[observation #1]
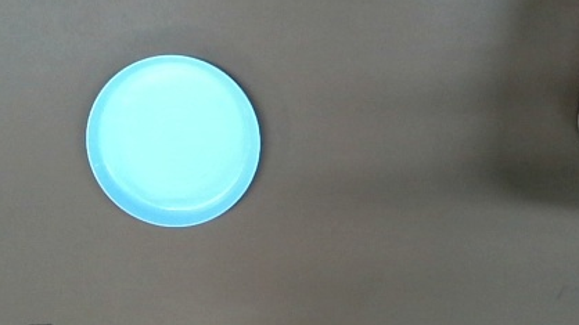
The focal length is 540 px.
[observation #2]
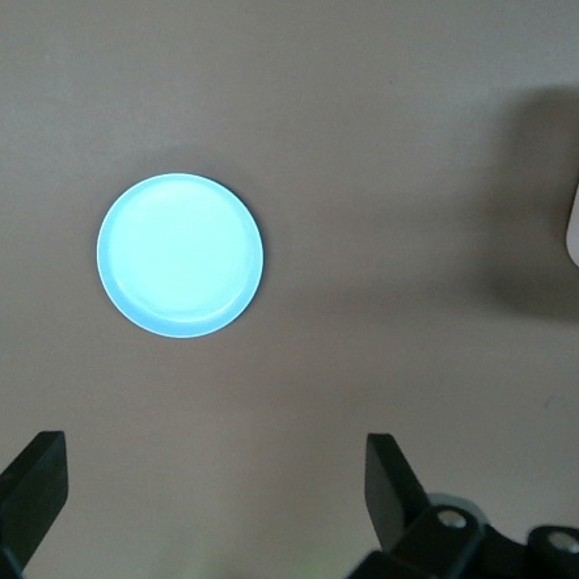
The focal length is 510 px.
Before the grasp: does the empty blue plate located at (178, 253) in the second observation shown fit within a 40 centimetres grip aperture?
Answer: Yes.
